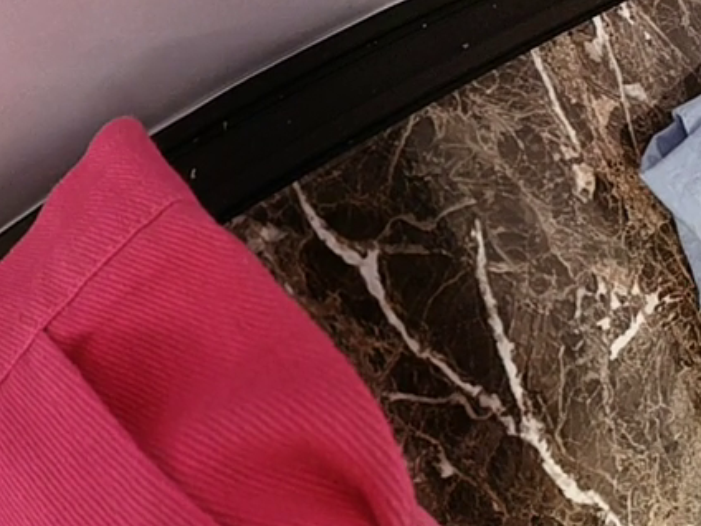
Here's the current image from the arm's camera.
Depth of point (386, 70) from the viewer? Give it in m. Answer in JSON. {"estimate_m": 0.26}
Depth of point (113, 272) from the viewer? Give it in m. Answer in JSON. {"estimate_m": 0.13}
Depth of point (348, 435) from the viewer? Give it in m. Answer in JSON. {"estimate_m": 0.10}
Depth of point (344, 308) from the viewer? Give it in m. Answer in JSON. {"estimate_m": 0.21}
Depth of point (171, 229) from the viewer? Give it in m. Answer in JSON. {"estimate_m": 0.13}
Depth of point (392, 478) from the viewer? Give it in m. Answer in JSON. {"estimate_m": 0.10}
